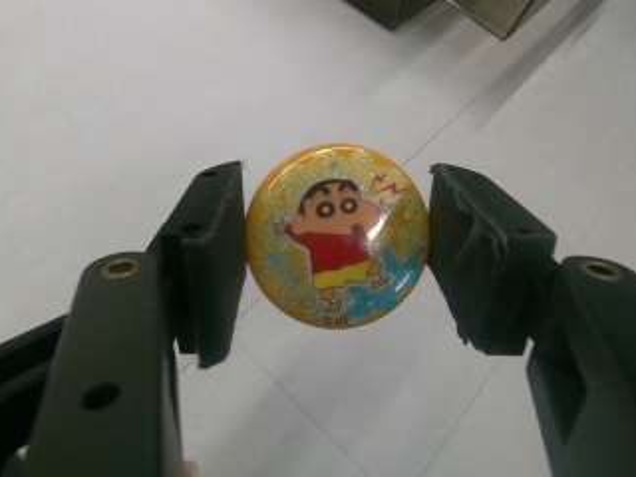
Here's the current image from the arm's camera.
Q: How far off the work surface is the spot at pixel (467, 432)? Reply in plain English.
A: It's 0.0 centimeters up.
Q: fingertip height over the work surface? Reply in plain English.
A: The drop is 8.6 centimeters.
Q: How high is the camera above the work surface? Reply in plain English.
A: It's 17.8 centimeters up.
